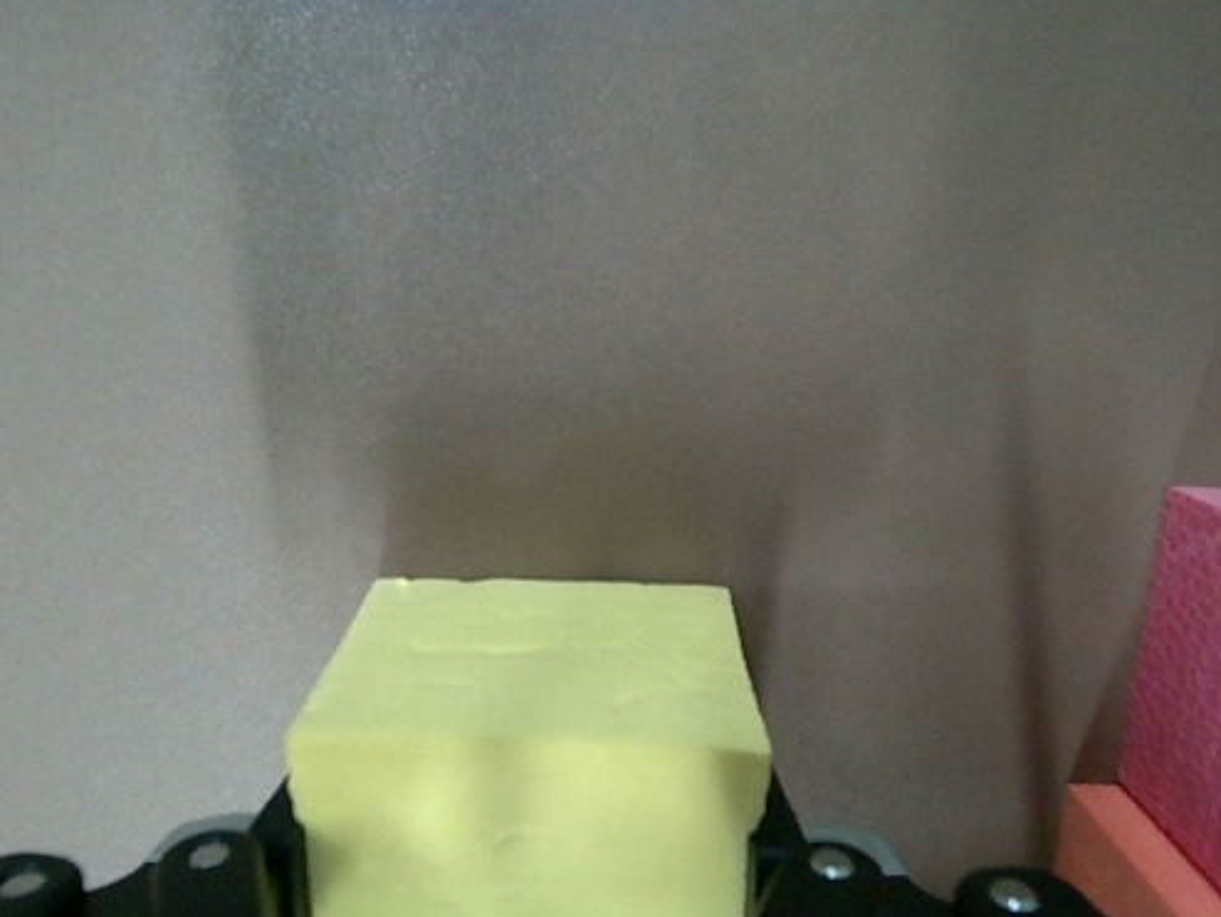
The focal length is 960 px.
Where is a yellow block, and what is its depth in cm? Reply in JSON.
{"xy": [530, 760], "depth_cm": 12.1}
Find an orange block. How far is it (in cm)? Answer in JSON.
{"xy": [1118, 858], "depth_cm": 17.0}
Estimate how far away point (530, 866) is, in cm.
12.4
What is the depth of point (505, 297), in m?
0.166
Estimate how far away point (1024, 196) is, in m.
0.166
